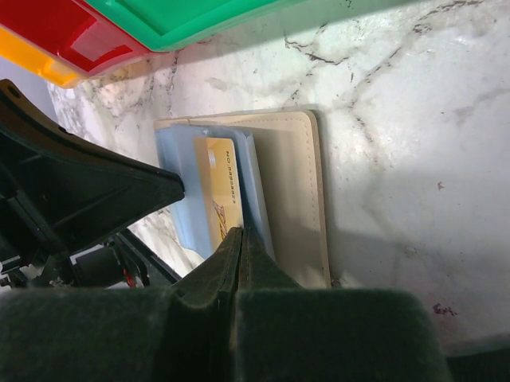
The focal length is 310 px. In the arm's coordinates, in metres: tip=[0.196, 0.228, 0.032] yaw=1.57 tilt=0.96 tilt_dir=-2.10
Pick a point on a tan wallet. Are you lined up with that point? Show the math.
Tan wallet: at (285, 135)
Going straight down, the gripper lands at: (273, 221)
Gap right in the image ~ 0.010 m
Gap up in the image ~ 0.046 m
Image right, in the arm's axes = (cos(yaw), sin(yaw)) = (cos(1.57), sin(1.57)) = (0.001, 1.000)
Image up, in the arm's axes = (-sin(yaw), cos(yaw)) = (-1.000, 0.001)
Move = gap right * image right + gap up * image up = 0.010 * (0.001, 1.000) + 0.046 * (-1.000, 0.001) = (-0.046, 0.010) m
Goal = tip + move = (0.196, 0.228) + (-0.046, 0.010) = (0.150, 0.238) m
Distance to move = sqrt((-0.046)**2 + 0.010**2) = 0.047 m
Lined up (within 0.02 m)? 0.047 >= 0.02, so no
